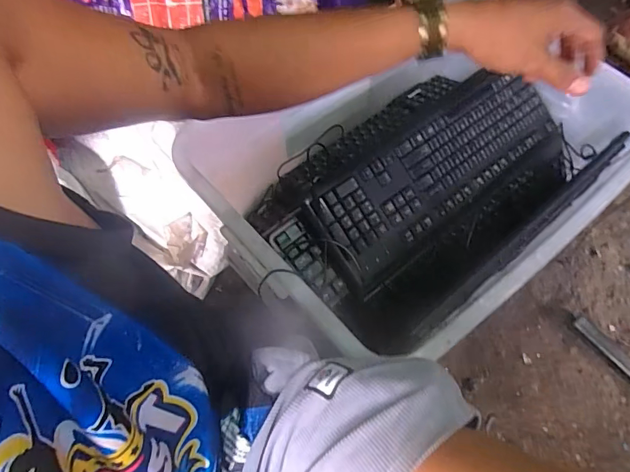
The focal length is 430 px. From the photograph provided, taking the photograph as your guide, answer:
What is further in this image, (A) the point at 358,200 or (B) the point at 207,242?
(B) the point at 207,242

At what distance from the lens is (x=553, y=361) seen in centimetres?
76.6

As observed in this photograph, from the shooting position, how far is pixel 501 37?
1.163 ft

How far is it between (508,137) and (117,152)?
69.5cm

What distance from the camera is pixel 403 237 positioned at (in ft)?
1.930

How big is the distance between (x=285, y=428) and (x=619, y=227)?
866 mm

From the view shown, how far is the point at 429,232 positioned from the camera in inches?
23.44

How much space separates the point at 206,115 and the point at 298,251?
23.8 cm

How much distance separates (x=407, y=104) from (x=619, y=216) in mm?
524

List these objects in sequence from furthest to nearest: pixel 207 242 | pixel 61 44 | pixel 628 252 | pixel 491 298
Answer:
pixel 628 252, pixel 207 242, pixel 491 298, pixel 61 44

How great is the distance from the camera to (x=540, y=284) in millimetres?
838

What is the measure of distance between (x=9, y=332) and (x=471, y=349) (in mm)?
743

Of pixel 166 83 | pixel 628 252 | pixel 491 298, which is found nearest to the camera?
pixel 166 83

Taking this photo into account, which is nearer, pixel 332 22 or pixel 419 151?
pixel 332 22

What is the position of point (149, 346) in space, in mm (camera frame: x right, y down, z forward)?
(-102, 68, 263)

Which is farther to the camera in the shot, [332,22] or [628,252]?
[628,252]

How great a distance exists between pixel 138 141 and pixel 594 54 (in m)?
0.732

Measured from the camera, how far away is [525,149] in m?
0.660

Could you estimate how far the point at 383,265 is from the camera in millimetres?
577

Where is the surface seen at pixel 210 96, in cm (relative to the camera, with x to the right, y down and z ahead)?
(-8.9, -11.8, 36.1)

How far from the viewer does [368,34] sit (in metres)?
0.352

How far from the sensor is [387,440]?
0.307 meters

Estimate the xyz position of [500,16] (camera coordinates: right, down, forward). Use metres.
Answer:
(0.151, -0.179, 0.347)
